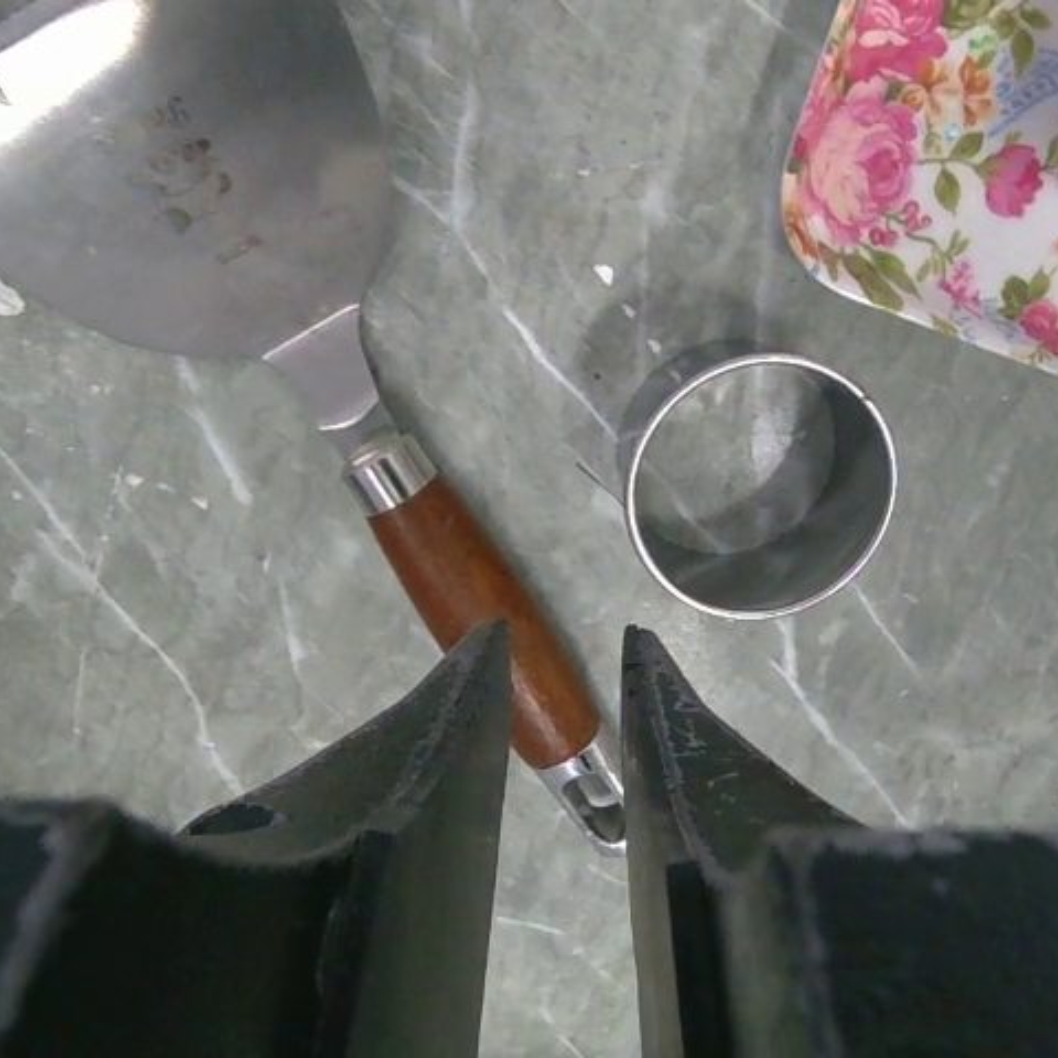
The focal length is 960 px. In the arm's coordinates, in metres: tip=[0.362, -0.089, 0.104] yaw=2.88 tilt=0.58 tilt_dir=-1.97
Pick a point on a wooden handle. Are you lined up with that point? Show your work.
Wooden handle: pixel (461, 585)
Going straight down, the gripper lands at: (550, 489)
Gap right in the image ≈ -0.021 m
Gap up in the image ≈ -0.018 m
Image right, in the arm's axes = (cos(yaw), sin(yaw)) = (cos(2.88), sin(2.88)) = (-0.966, 0.259)
Image up, in the arm's axes = (-sin(yaw), cos(yaw)) = (-0.259, -0.966)
Move = gap right × image right + gap up × image up = -0.021 × (-0.966, 0.259) + (-0.018) × (-0.259, -0.966) = (0.025, 0.012) m
Target = tip + move = (0.362, -0.089) + (0.025, 0.012) = (0.387, -0.077) m
Distance to move = √(0.025² + 0.012²) = 0.028 m
Lined up (within 0.02 m)? 0.028 ≥ 0.02, so no
